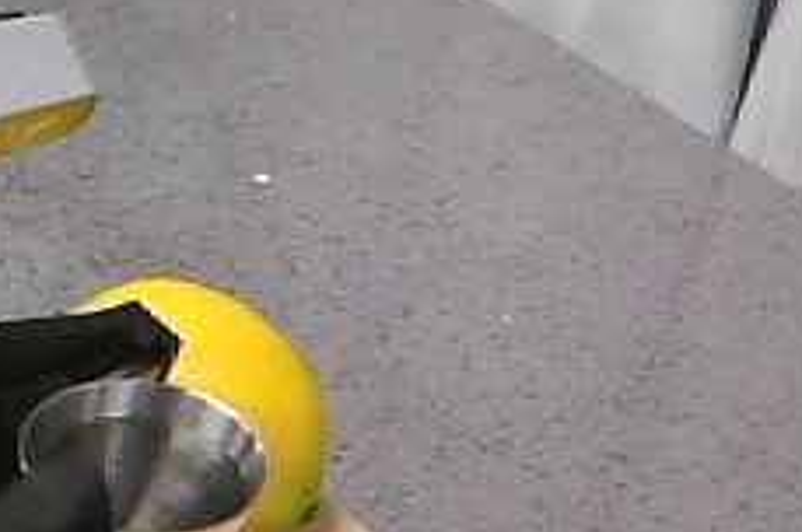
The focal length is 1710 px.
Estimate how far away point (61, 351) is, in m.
0.397
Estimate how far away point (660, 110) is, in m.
0.837
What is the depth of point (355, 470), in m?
0.558
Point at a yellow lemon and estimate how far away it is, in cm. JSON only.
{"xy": [232, 358], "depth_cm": 46.6}
